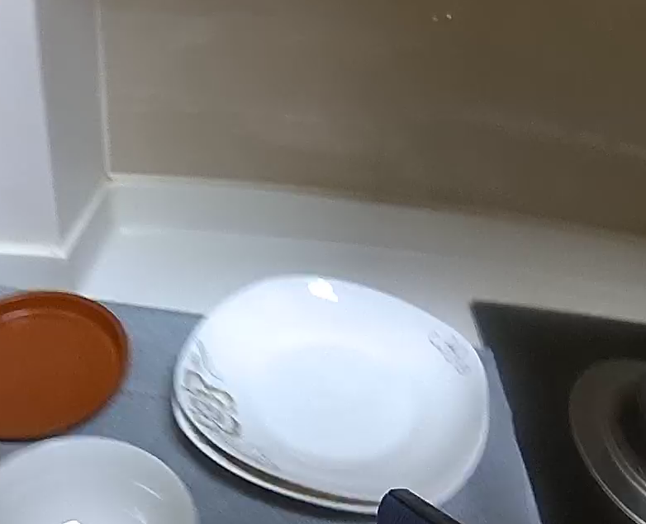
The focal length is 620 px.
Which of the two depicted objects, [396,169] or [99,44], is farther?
[396,169]

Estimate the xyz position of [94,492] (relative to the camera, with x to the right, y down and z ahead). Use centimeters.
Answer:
(-11.7, 12.0, 28.9)

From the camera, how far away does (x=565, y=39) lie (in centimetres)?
53.0

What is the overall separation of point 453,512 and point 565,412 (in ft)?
0.507

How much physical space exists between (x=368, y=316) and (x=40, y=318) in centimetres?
25.9

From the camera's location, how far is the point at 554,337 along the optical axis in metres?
0.539

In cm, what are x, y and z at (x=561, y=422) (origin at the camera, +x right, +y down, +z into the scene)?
(19.1, 11.6, 44.4)

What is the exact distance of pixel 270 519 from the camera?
0.336m

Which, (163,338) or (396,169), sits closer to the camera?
(163,338)

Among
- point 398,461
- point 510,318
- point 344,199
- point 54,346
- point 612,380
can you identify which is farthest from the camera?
point 344,199

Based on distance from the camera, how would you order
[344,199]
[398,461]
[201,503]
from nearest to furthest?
[201,503], [398,461], [344,199]

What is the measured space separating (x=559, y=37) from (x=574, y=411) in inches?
13.17

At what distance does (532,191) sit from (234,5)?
13.47 inches

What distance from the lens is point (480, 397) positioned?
41.2 centimetres

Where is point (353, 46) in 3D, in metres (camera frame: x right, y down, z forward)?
(0.035, -0.195, 0.537)

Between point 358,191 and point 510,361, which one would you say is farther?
point 358,191

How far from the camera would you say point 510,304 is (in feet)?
1.885

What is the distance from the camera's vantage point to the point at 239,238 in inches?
24.12

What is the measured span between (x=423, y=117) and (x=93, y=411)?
1.297 ft

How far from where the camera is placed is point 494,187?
61.2cm

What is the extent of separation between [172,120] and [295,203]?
5.61 inches

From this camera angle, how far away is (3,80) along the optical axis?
393mm

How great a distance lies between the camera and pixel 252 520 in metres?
0.334
